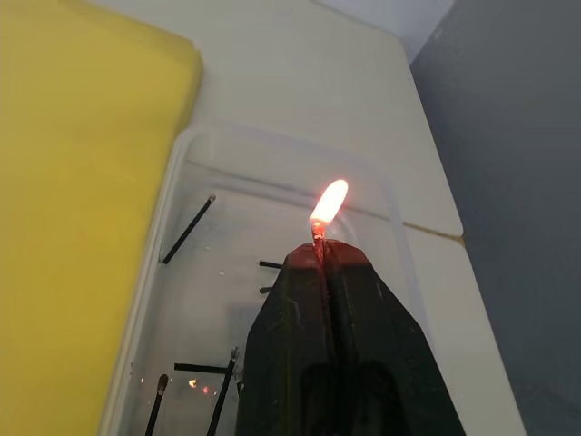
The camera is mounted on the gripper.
**Question:** Quick one: depth of the burning match at 322,230? Tell me briefly.
**Answer:** Roughly 10.8 cm from the viewpoint.

**Question:** In this picture, how far from the camera is the point at 229,354? Tell me briefly.
**Answer:** Looks like 18.6 cm.

**Question:** nearer the camera? the point at 260,280 or the point at 86,282
Tell me briefly.
**Answer:** It's the point at 86,282.

**Question:** please estimate depth for the point at 209,201
Tell me briefly.
**Answer:** Estimated at 23.5 cm.

**Question:** Which one is more distant from the lens: the point at 409,39 or the point at 342,268? Tell me briefly.
**Answer:** The point at 409,39, it's more distant.

**Question:** Give me the depth of the point at 411,337. Tell me briefly.
**Answer:** It's 6.5 cm away.

